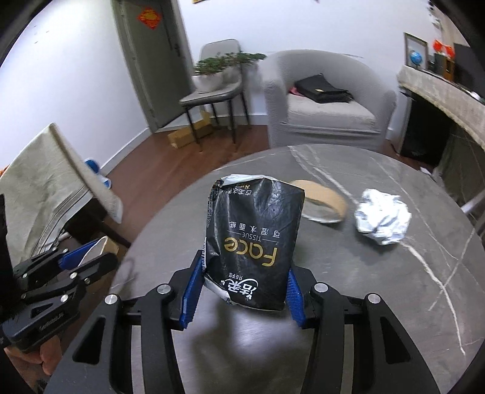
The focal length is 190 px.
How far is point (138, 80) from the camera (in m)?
1.56
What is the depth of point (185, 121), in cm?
204.5
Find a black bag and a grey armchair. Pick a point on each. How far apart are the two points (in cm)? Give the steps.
Black bag: at (253, 212), depth ≈ 10.2 cm
Grey armchair: at (297, 119), depth ≈ 80.5 cm
Difference in the image plane ≈ 48.8 cm
Depth difference = 80.5 − 10.2 = 70.3 cm
Total distance = √(difference in the image plane² + depth difference²) = √(48.8² + 70.3²) = 85.6 cm
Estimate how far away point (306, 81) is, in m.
0.96
